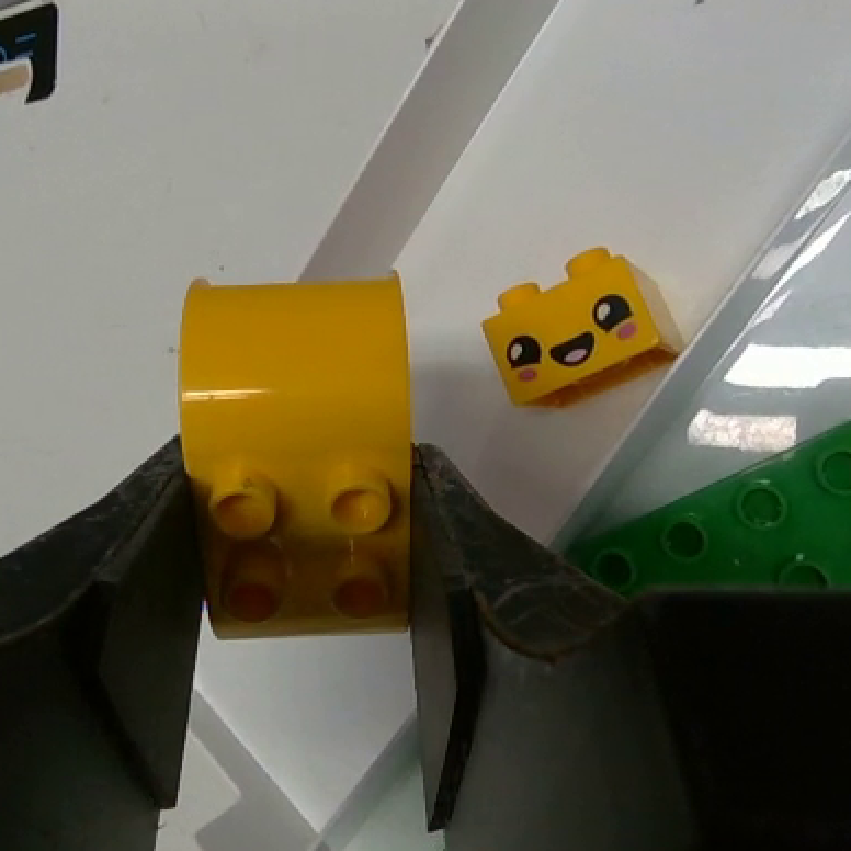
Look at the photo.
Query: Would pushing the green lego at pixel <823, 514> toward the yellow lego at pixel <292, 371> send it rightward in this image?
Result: No
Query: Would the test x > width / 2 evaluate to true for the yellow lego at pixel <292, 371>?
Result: No
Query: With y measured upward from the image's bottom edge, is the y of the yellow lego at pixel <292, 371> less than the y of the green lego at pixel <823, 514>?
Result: No
